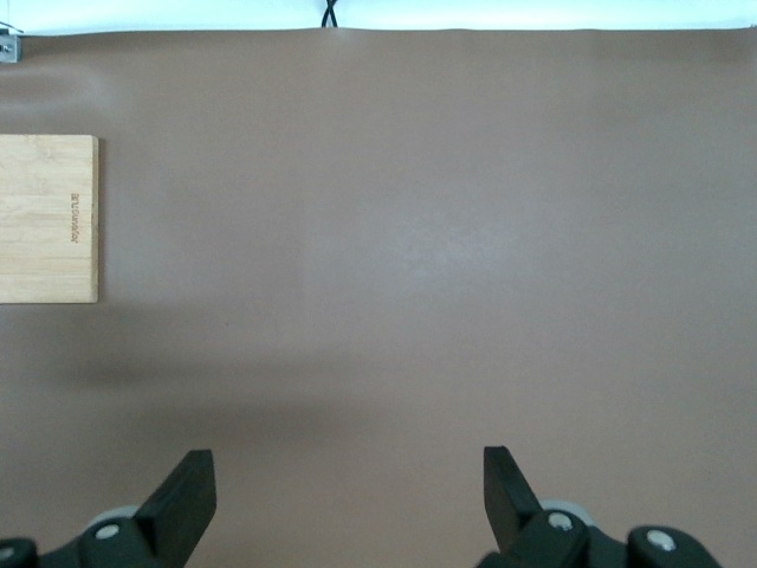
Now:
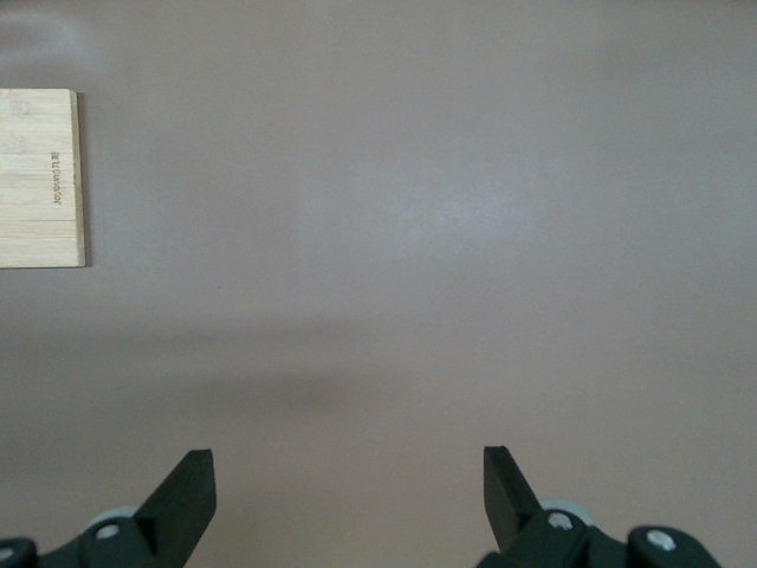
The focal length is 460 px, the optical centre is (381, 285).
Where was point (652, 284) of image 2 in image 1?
[650, 324]
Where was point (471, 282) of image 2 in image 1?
[473, 321]
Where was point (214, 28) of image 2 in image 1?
[230, 80]
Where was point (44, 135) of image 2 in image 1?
[66, 177]
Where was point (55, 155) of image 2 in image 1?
[74, 196]
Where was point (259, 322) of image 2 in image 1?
[265, 359]
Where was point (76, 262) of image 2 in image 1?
[89, 298]
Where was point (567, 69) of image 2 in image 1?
[563, 119]
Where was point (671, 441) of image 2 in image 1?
[675, 483]
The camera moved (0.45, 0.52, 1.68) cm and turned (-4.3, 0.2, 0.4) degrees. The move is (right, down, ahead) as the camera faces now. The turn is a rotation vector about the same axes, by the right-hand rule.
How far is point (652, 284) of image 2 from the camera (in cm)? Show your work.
In image 1: (650, 324)
Lens distortion: small
With the camera's turn undone = (650, 324) rotated by (4.3, -0.2, -0.4) degrees = (647, 287)
Disparity in x = 647 - 652 = -5 px, too small to triangulate
Estimated depth ≈ 65.5 cm
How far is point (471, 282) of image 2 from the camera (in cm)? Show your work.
In image 1: (473, 321)
Lens distortion: small
With the camera's turn undone = (473, 321) rotated by (4.3, -0.2, -0.4) degrees = (471, 286)
Disparity in y = 286 - 282 = 4 px, too small to triangulate
Estimated depth ≈ 65.0 cm
